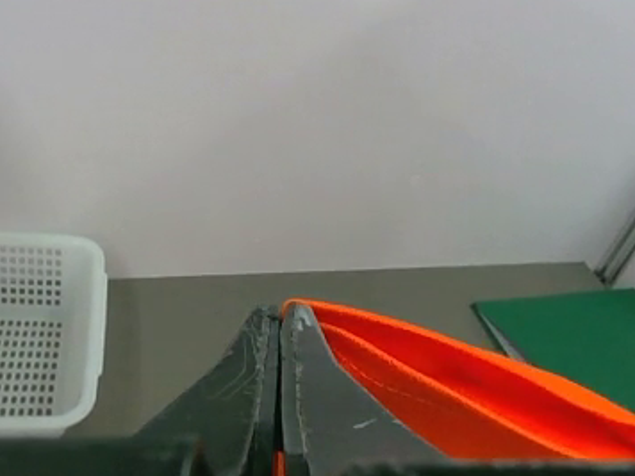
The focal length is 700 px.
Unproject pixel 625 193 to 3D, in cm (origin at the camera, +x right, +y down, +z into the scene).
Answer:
(47.9, -7.0, 111.1)

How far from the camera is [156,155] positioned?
81.4 centimetres

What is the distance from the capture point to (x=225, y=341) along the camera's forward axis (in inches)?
34.94

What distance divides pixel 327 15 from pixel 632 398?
0.597 metres

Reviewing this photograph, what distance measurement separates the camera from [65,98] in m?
0.729

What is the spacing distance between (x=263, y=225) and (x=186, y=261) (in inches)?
4.57

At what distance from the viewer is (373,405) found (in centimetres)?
9.1

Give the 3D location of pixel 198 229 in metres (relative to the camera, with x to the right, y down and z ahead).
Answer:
(-0.156, -0.012, 0.910)

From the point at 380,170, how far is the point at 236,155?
0.659ft

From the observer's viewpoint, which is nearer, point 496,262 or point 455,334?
point 455,334

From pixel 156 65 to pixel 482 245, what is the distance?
598 mm

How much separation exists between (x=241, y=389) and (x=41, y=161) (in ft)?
2.462

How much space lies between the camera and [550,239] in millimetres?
1143

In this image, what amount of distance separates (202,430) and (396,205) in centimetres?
91.7

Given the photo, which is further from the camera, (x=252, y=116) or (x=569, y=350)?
(x=569, y=350)

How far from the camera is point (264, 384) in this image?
3.84 inches

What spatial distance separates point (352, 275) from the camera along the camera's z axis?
1039 millimetres

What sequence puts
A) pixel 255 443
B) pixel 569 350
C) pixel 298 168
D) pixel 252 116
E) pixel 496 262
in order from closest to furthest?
pixel 255 443
pixel 252 116
pixel 298 168
pixel 569 350
pixel 496 262

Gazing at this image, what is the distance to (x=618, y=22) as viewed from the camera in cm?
87.4

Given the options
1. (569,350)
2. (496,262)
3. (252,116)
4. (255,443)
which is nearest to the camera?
(255,443)

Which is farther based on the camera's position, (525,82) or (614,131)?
(614,131)

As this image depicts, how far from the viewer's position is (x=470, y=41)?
2.726 feet

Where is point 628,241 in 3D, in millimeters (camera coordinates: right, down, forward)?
(508, 6, 1167)
